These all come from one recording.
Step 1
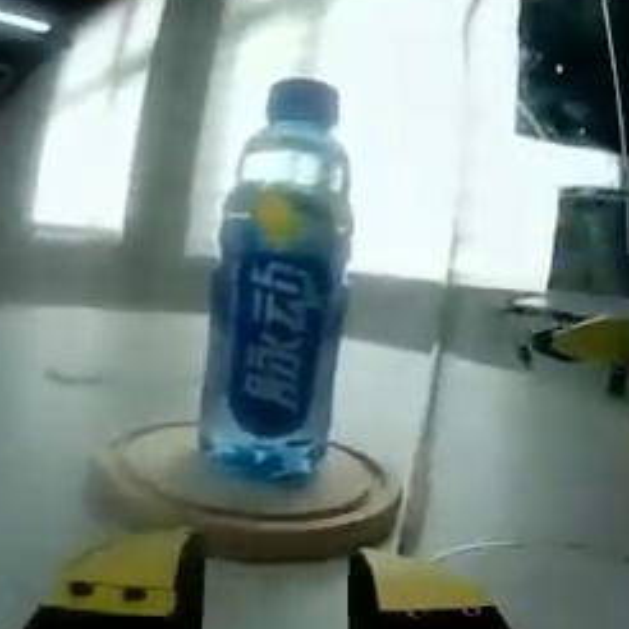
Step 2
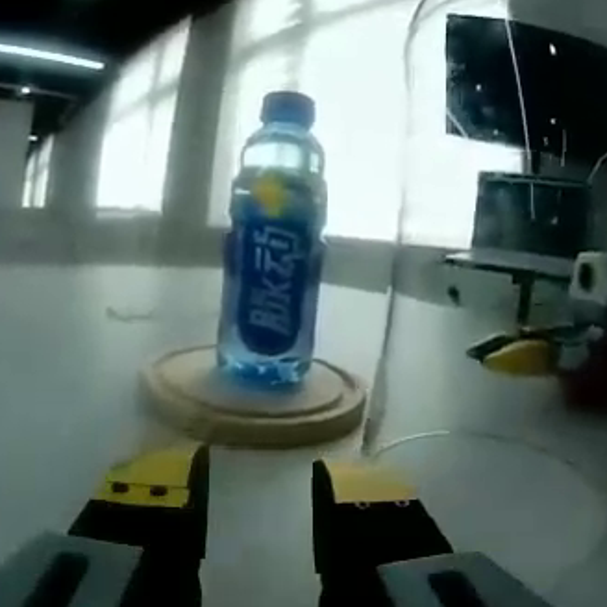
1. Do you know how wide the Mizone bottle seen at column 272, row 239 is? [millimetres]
69
